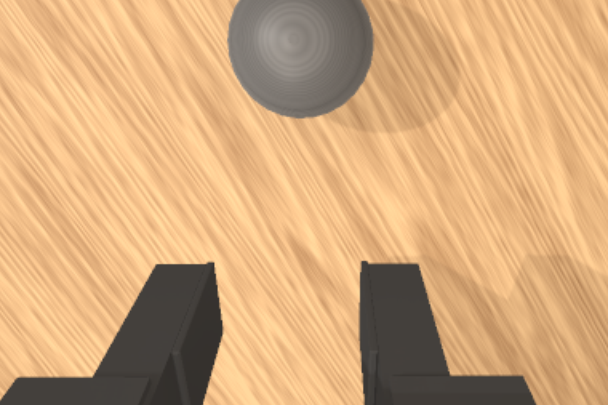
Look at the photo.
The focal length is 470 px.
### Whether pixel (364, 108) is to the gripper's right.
yes

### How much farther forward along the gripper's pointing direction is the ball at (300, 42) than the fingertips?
2.7 centimetres

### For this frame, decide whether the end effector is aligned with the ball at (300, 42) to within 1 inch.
no

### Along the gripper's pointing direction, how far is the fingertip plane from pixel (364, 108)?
6.1 centimetres

